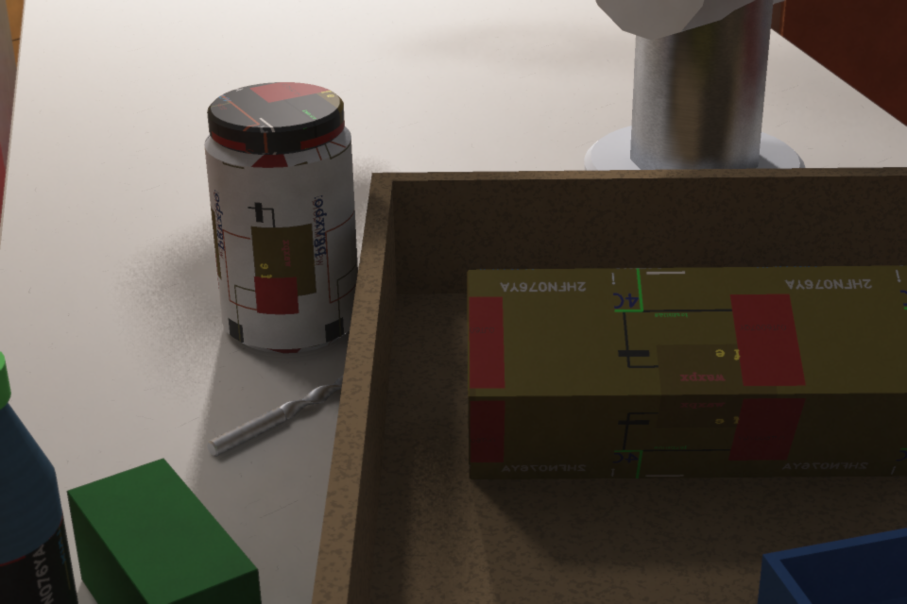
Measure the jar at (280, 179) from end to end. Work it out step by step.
Physical span: about 14.7 cm
Endpoints: (274, 82), (291, 352)
Apparent span = sqrt((291 - 274)^2 + (352 - 82)^2) = 271 px
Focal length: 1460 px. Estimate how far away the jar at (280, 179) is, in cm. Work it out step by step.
Depth = focal length * physical span / apparent span = 1460 * 14.7 / 271 = 79.2 cm
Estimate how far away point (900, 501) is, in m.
0.670
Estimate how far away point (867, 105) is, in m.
1.127
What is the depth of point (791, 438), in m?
0.661
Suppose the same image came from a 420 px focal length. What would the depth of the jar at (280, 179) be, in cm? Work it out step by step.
Depth = focal length * physical span / apparent span = 420 * 14.7 / 271 = 22.8 cm
